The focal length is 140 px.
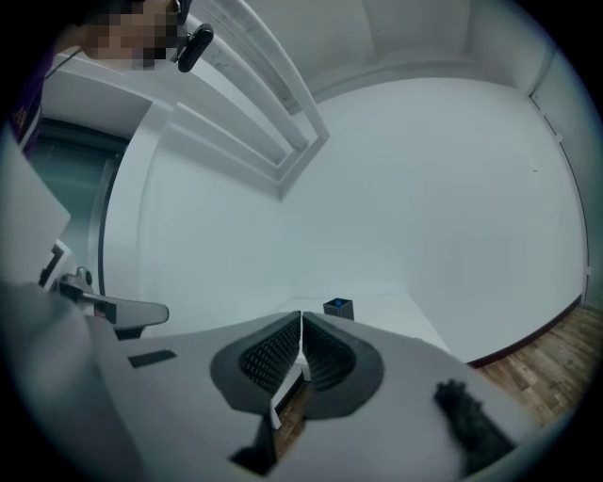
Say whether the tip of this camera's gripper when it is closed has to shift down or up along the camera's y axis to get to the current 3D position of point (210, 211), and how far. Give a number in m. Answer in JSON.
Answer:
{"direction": "up", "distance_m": 0.193}

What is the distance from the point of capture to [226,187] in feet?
2.339

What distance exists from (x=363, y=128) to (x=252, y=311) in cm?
147.7

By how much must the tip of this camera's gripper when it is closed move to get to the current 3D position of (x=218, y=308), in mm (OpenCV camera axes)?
(-378, 257, 449)

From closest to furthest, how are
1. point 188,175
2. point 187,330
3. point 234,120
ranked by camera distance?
point 187,330
point 188,175
point 234,120

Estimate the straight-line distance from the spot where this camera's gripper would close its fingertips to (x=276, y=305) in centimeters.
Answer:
89.6

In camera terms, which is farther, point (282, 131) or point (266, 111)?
point (282, 131)

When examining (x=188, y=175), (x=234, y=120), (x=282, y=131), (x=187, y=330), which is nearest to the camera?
(x=187, y=330)

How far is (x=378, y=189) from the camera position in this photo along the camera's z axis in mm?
837

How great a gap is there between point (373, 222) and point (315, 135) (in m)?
0.901

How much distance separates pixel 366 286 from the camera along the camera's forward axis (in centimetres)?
83.9

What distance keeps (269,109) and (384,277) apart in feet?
4.242

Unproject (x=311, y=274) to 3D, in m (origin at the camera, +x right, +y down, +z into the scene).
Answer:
(0.061, 0.247, 1.010)

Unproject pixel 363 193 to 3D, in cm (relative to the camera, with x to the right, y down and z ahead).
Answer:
(40.1, -31.2, 88.1)

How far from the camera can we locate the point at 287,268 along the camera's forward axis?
1094 mm

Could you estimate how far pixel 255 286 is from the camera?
0.780 meters

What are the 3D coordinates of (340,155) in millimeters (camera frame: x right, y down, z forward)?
(283, -637, 962)

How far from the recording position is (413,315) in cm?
47.7

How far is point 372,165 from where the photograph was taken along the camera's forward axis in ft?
2.808

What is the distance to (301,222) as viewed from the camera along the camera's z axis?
107.0 centimetres

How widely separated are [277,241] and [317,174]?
1.958ft

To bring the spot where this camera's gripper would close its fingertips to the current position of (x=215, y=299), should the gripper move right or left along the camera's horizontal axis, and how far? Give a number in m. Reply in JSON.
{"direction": "left", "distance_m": 0.387}

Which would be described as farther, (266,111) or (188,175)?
(266,111)

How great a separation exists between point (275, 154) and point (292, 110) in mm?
637

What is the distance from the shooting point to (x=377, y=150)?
2.763 ft

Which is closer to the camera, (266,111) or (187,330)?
(187,330)

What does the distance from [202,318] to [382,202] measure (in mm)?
1139
